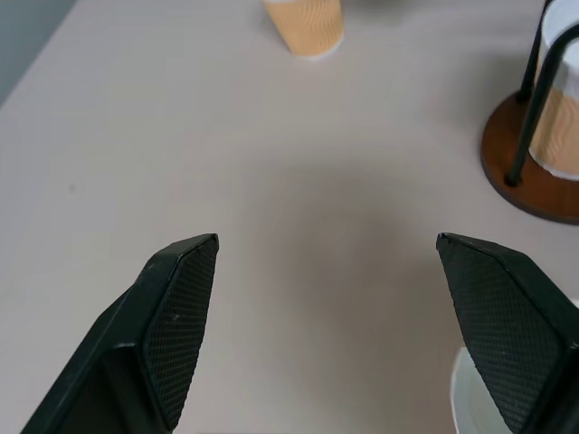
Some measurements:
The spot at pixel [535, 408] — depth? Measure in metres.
0.063 metres
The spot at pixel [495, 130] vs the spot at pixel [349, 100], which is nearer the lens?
the spot at pixel [495, 130]
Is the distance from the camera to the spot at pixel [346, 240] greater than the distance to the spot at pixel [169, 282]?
yes
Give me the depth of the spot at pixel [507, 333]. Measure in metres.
0.071 metres
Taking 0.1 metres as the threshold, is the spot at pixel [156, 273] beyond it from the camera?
no
